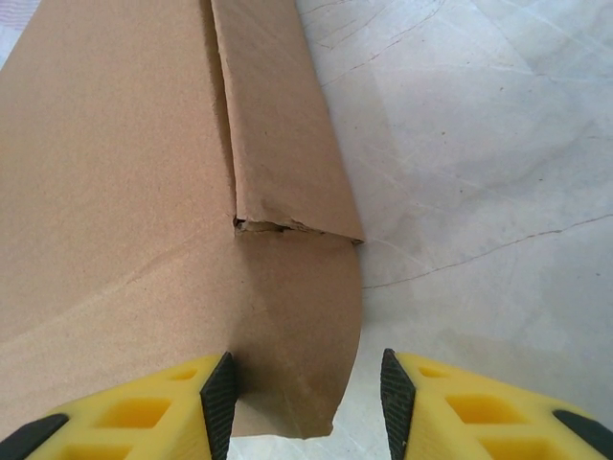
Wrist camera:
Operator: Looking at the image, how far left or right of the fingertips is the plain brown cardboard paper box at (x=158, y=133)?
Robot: 4.3 cm left
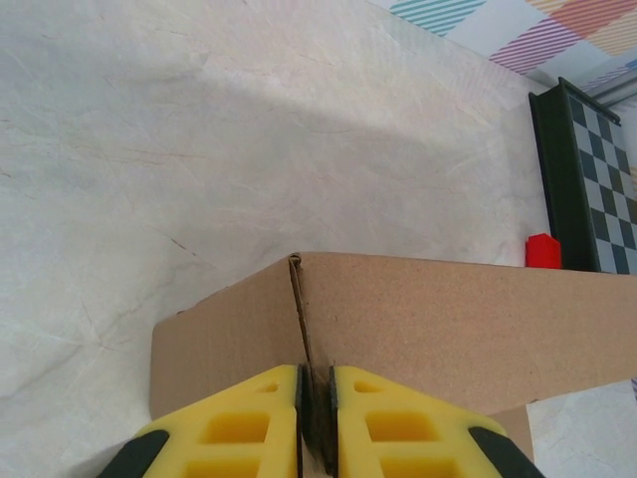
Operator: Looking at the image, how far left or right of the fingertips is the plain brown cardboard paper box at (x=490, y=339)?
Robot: 6.1 cm right
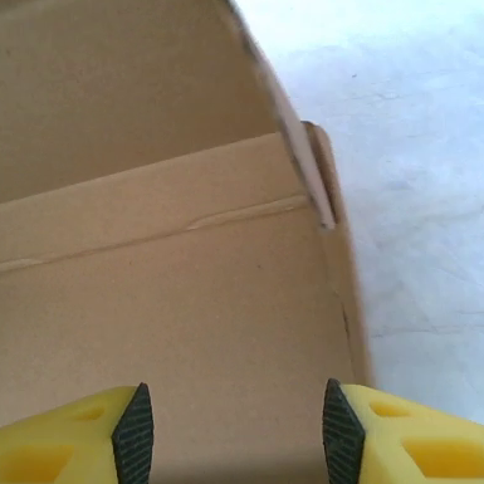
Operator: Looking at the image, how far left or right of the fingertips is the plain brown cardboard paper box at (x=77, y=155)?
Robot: 6.9 cm left
